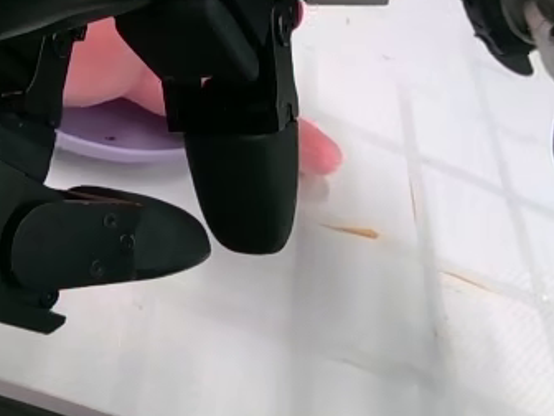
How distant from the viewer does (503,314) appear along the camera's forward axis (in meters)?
0.45

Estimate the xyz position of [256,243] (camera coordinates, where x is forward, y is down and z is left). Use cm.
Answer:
(16.0, 0.8, 0.5)

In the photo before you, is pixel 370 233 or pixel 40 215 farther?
pixel 370 233

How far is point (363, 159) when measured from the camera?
1.558 ft

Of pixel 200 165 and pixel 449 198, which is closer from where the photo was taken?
pixel 200 165

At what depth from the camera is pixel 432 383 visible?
381 millimetres

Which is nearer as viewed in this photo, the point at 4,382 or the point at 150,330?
the point at 4,382

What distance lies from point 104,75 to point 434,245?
0.822 feet

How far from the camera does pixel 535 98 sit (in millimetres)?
658

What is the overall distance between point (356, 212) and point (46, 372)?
0.757ft

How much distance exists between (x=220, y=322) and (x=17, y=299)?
232 mm

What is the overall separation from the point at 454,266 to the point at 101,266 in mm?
364

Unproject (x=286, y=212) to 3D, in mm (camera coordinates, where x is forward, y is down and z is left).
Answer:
(159, 1, -2)

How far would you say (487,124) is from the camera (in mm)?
584

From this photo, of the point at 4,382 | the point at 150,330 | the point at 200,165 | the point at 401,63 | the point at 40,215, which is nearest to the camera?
the point at 40,215

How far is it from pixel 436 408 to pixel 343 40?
1.034 feet

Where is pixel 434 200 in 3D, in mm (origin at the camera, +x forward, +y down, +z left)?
(485, -6, -111)

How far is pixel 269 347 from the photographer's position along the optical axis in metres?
0.34

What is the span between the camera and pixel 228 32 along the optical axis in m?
0.12

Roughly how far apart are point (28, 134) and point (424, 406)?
1.000 ft

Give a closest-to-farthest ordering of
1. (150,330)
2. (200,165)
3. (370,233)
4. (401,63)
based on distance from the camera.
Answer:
(200,165) → (150,330) → (370,233) → (401,63)

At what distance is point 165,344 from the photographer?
31.2 cm

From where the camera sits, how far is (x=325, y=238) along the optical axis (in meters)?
0.41
